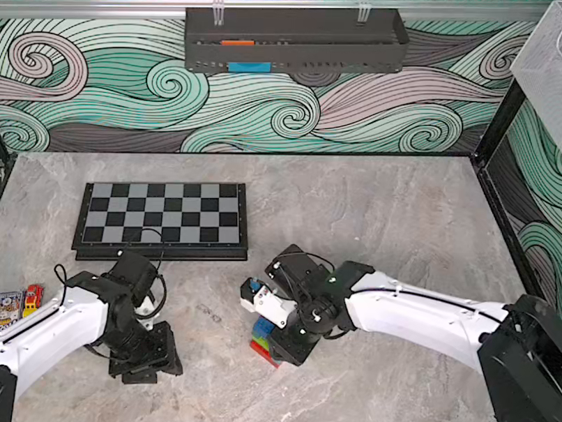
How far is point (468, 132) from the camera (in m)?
1.241
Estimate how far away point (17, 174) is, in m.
1.202
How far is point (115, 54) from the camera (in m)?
1.072
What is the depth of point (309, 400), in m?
0.864
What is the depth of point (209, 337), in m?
0.938
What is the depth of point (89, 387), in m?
0.880
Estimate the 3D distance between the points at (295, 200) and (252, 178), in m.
0.117
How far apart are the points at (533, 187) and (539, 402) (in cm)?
77.4
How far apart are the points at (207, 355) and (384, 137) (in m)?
0.693
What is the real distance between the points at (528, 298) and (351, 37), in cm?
61.1
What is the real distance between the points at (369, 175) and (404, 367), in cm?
47.1
